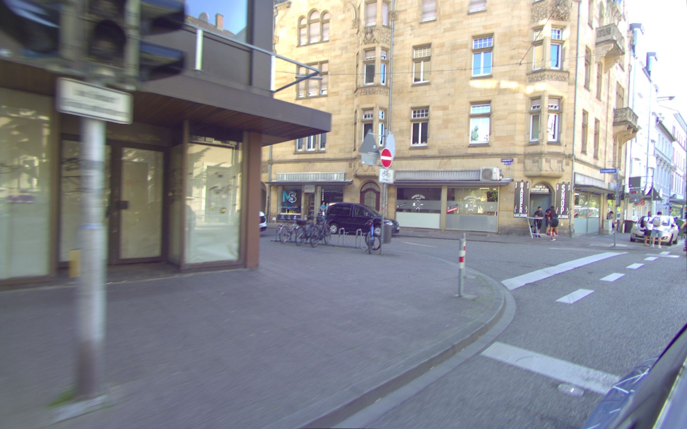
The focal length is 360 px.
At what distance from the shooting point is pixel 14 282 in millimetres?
5014

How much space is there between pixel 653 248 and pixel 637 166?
20.1 meters

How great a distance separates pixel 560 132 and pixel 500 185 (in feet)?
13.9

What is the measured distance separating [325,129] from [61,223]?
4995 mm

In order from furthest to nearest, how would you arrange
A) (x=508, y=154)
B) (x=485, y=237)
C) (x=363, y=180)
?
(x=363, y=180)
(x=508, y=154)
(x=485, y=237)

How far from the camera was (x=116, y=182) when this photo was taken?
6.67 meters

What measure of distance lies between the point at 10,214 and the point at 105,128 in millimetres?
2132

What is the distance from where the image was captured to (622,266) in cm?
998

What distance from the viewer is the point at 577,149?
68.3 feet

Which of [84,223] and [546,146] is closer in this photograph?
[84,223]

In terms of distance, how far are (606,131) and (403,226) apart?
1615 centimetres

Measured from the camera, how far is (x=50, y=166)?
17.3ft

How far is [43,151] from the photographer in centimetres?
526

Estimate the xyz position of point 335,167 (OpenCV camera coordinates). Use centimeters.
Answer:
(-27, -294, 2507)

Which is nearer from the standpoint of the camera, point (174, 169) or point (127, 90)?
point (127, 90)

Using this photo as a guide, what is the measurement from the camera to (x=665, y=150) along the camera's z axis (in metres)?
43.3

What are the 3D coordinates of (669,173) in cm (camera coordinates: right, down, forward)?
(4273, -454, 4595)

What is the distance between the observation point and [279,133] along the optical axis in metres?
7.69

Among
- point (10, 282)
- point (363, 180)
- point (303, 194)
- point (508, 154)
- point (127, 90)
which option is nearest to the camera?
point (127, 90)

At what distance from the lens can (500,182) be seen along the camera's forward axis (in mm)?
20508

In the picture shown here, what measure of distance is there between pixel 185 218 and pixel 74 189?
6.38 ft

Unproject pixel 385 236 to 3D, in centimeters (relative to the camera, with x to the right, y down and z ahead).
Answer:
(243, 130, 1864)

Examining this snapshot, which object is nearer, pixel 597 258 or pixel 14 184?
pixel 14 184
